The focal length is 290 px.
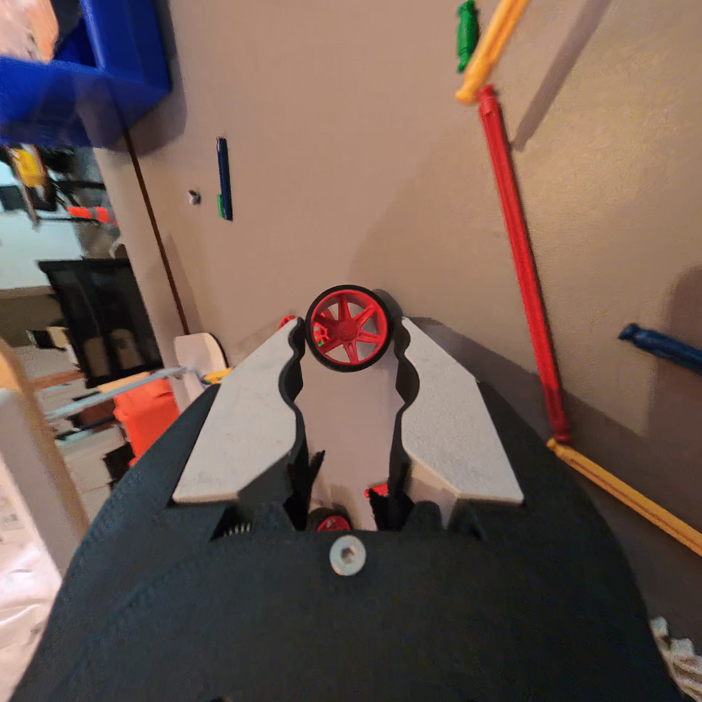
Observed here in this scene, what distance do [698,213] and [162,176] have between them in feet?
1.292

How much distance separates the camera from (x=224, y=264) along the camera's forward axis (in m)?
0.269

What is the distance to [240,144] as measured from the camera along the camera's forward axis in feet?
0.670

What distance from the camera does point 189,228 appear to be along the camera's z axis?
0.976 feet

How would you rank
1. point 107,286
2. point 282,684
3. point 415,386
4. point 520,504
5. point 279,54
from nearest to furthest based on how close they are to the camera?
point 282,684 < point 520,504 < point 415,386 < point 279,54 < point 107,286

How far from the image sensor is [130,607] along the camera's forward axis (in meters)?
0.044

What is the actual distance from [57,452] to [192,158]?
0.921ft

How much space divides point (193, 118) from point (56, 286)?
43.55 inches

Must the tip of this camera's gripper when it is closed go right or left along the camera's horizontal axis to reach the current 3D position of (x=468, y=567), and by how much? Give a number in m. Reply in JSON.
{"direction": "right", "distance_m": 0.019}

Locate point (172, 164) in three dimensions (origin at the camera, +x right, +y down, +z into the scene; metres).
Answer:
(-0.171, -0.179, 0.283)

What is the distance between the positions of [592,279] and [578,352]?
26mm

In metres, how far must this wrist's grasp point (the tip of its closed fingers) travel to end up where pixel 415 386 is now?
0.068

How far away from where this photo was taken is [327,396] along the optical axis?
0.218 m

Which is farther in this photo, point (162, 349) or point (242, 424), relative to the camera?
point (162, 349)

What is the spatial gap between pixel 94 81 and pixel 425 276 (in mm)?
279

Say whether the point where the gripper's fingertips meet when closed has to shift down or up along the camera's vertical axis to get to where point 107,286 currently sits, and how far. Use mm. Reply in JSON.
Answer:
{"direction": "up", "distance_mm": 220}

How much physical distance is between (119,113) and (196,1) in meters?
0.147

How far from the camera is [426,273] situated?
5.45 inches

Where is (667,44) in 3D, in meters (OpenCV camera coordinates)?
(0.082, -0.079, 0.076)

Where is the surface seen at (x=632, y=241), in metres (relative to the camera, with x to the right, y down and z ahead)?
(0.086, -0.033, 0.090)

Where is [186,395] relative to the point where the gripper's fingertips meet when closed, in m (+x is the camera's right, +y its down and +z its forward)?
(-0.267, 0.087, 0.325)

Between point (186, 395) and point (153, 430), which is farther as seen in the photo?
point (153, 430)

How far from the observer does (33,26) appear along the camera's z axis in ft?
0.662

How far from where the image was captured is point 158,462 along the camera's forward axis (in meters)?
0.069

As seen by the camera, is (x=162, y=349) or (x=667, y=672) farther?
(x=162, y=349)

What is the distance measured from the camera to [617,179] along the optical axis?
8.9cm

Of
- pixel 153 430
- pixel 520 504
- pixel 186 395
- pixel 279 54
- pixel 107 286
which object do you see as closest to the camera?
pixel 520 504
